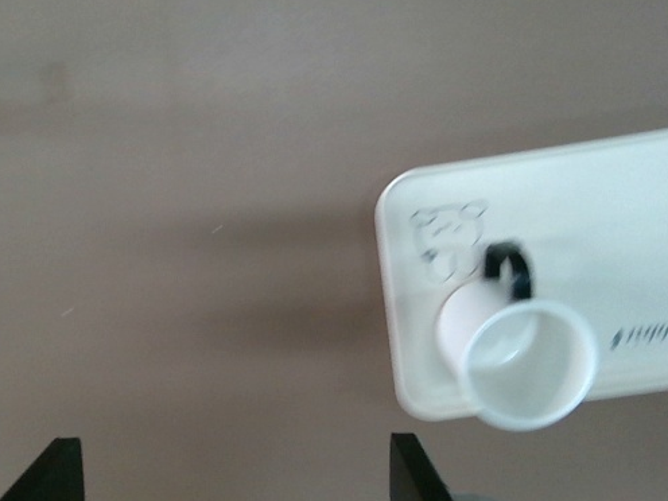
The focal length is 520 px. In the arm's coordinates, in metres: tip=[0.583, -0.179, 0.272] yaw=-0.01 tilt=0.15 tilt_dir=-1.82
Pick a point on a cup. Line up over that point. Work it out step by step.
Cup: at (517, 350)
Spot straight below the gripper: (271, 246)
Error right in the image ≈ 0.212 m
Error up in the image ≈ -0.095 m
Image right, in the arm's axes = (cos(yaw), sin(yaw)) = (cos(-0.01), sin(-0.01)) = (1.000, -0.010)
Image up, in the arm's axes = (-sin(yaw), cos(yaw)) = (0.010, 1.000)
Move = error right × image right + error up × image up = 0.212 × (1.000, -0.010) + (-0.095) × (0.010, 1.000) = (0.211, -0.097) m
Target = tip + move = (0.583, -0.179) + (0.211, -0.097) = (0.794, -0.276) m
Length of the move = √(0.211² + (-0.097)²) = 0.232 m
Already lined up (within 0.02 m)? 0.232 ≥ 0.02, so no
